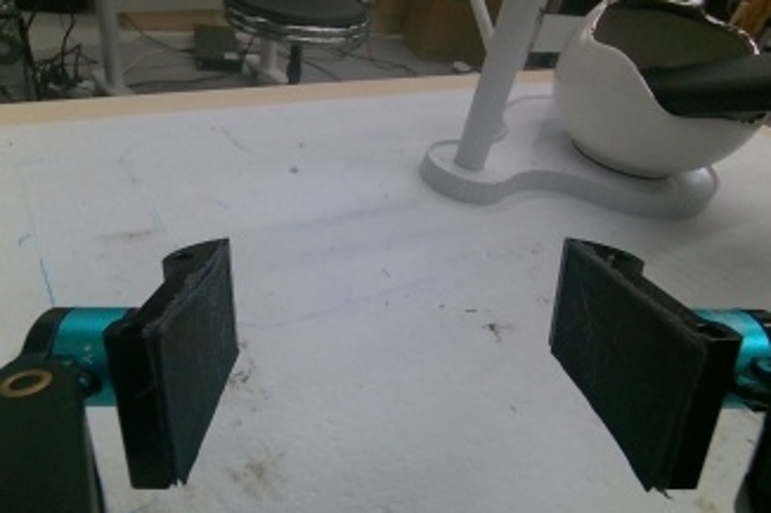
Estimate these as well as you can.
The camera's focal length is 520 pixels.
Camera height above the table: 0.161 metres.
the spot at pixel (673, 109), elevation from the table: 0.071 metres.
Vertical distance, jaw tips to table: 0.085 metres.
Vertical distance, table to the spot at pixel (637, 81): 0.079 metres.
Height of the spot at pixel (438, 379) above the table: 0.000 metres.
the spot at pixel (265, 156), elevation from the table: 0.000 metres.
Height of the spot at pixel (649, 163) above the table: 0.030 metres.
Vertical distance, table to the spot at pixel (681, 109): 0.073 metres.
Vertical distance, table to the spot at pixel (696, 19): 0.106 metres.
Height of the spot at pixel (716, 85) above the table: 0.091 metres.
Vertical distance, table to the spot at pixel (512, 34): 0.095 metres.
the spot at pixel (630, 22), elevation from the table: 0.097 metres.
